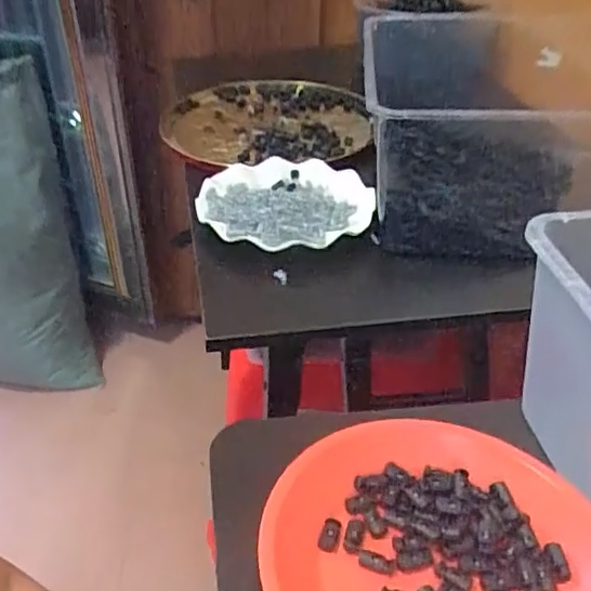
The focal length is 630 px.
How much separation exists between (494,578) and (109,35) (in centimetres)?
110.8

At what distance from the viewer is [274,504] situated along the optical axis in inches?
14.54

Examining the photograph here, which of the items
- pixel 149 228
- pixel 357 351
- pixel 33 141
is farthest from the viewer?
pixel 149 228

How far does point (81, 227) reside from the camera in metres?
1.501

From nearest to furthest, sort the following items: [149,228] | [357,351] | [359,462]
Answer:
[359,462], [357,351], [149,228]

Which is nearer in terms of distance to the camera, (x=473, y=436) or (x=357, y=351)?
(x=473, y=436)

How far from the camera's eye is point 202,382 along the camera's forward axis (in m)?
1.687

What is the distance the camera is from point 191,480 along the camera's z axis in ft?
5.527

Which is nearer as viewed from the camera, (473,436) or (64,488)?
(473,436)

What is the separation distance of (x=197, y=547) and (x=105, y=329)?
0.655 metres

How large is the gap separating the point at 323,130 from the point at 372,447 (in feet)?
1.877

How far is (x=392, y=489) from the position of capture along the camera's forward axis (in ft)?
1.337

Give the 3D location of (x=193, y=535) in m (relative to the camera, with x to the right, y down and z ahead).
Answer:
(-0.283, 0.668, 1.687)

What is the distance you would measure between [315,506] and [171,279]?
4.298 ft

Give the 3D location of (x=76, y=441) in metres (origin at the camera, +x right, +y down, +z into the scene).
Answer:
(-0.602, 0.400, 1.657)

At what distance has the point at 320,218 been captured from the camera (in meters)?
0.669

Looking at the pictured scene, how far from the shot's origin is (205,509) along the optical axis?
5.570 ft

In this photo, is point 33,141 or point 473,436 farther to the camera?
point 33,141

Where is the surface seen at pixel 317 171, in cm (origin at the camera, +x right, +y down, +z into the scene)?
(2.3, -13.9, 74.3)

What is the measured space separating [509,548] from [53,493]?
1.581 metres

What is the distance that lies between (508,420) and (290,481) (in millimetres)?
197

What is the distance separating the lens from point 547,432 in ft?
1.591

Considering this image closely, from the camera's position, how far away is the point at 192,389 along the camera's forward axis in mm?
1689
